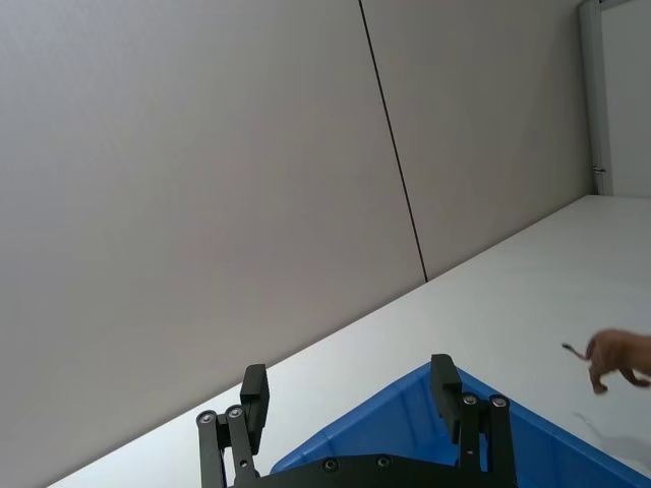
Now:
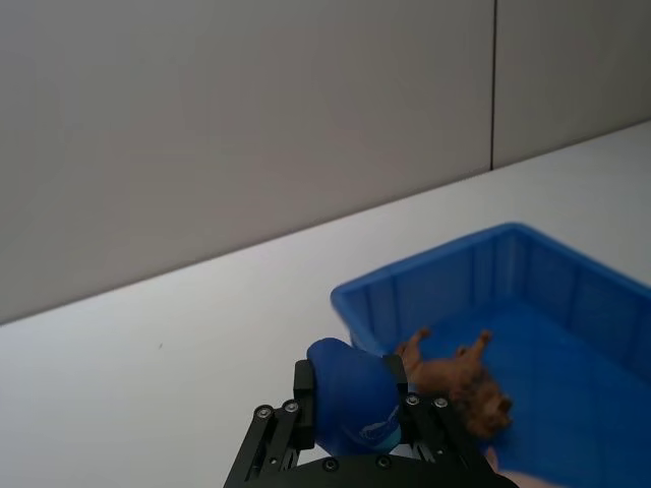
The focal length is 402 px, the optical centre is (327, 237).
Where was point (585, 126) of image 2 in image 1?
[500, 226]
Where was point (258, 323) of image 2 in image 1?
out of view
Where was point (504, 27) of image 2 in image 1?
[406, 163]
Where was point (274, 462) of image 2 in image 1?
on the gripper
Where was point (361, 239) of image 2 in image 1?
[310, 380]
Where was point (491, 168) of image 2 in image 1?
[426, 279]
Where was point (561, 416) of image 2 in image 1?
out of view
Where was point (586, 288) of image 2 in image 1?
hidden
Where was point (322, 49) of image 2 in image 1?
[248, 210]
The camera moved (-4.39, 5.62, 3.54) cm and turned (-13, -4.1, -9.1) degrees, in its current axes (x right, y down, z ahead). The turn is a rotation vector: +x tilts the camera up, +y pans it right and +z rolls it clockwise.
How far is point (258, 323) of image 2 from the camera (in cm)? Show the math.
Same point in image 1: out of view, so can't triangulate
Depth ≈ 37.8 cm
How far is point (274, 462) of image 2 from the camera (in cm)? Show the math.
Same point in image 1: it moves with the camera, so can't triangulate
Depth ≈ 13.0 cm
